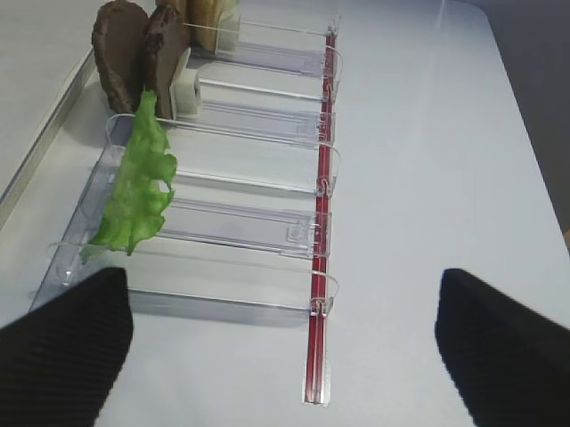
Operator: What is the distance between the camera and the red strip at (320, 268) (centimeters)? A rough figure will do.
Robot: The red strip at (320, 268) sits about 32 centimeters away.
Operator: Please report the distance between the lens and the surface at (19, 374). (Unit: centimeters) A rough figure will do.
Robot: Looks like 7 centimeters.
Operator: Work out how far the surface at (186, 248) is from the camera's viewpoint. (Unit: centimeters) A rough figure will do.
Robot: 32 centimeters.
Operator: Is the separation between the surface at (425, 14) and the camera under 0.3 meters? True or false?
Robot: False
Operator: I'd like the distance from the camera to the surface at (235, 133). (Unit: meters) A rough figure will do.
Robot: The depth is 0.39 meters.
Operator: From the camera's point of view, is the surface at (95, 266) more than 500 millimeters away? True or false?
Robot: False
